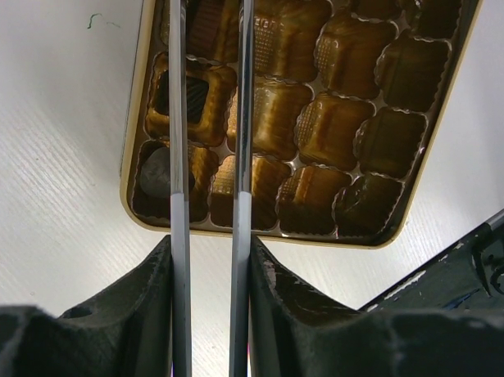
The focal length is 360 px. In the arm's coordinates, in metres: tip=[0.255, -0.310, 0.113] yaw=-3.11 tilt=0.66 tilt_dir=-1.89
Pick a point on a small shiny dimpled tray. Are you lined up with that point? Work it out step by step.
Small shiny dimpled tray: pixel (337, 192)
Going straight down, the gripper lands at: (190, 208)
Gap right in the image ~ 0.094 m
Gap up in the image ~ 0.001 m
Image right, in the arm's axes = (cos(yaw), sin(yaw)) = (cos(-3.11), sin(-3.11)) = (-1.000, -0.032)
Image up, in the arm's axes = (-sin(yaw), cos(yaw)) = (0.032, -1.000)
Move = gap right * image right + gap up * image up = 0.094 * (-1.000, -0.032) + 0.001 * (0.032, -1.000) = (-0.094, -0.004) m
New position = tip + move = (0.255, -0.310) + (-0.094, -0.004) = (0.161, -0.314) m
Distance to move = sqrt((-0.094)**2 + (-0.004)**2) = 0.094 m
Lined up (within 0.02 m)? 0.094 >= 0.02, so no
